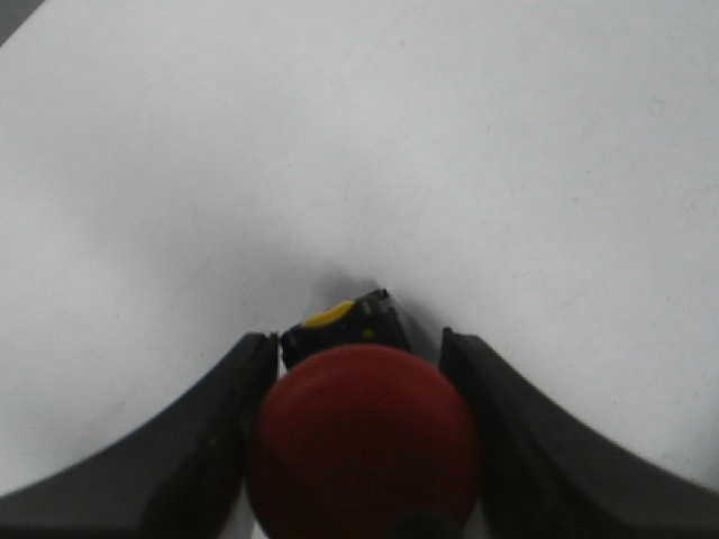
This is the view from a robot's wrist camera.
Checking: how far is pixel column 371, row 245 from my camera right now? 164 millimetres
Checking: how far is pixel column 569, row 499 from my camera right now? 67 millimetres
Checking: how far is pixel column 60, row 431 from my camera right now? 160 millimetres
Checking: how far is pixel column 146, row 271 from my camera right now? 161 millimetres
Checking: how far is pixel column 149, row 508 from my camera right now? 60 millimetres
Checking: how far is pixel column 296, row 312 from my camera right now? 163 millimetres
